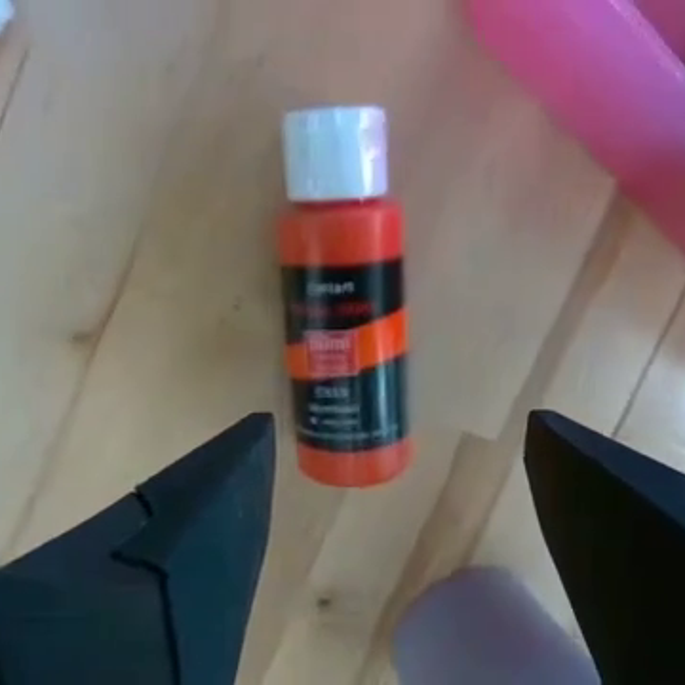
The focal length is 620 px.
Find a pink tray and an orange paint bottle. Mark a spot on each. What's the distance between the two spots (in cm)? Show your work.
Pink tray: at (598, 54), depth ≈ 13.8 cm
Orange paint bottle: at (341, 227), depth ≈ 15.2 cm
Difference in the image plane ≈ 6.9 cm
Depth difference = 15.2 − 13.8 = 1.4 cm
Distance = √(difference in the image plane² + depth difference²) = √(6.9² + 1.4²) = 7.0 cm
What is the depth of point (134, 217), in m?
0.168
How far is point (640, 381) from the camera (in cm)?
22.5
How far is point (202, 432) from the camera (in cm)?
18.8
